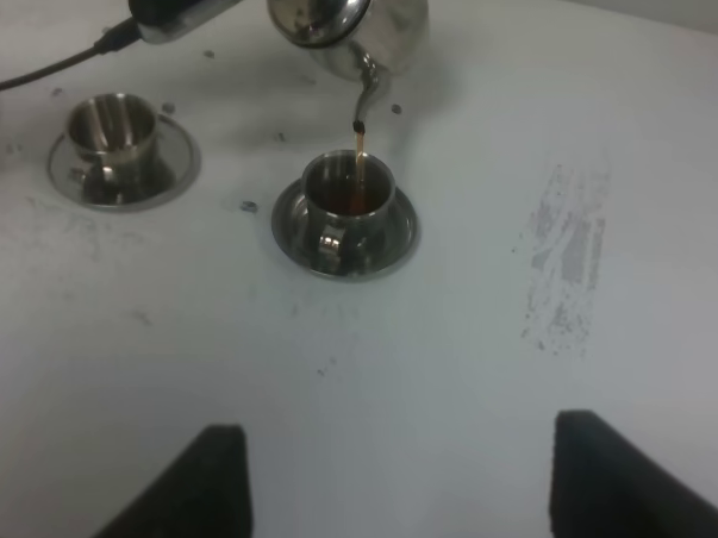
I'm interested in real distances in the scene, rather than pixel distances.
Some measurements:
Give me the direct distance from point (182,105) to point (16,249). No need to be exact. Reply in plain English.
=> From point (182,105) to point (16,249) it is 166 mm.
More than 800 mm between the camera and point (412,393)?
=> No.
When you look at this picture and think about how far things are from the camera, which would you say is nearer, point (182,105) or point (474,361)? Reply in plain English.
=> From the camera's viewpoint, the closer of point (182,105) and point (474,361) is point (474,361).
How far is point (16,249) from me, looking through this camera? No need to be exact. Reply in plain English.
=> Looking through the camera, point (16,249) is about 447 mm away.
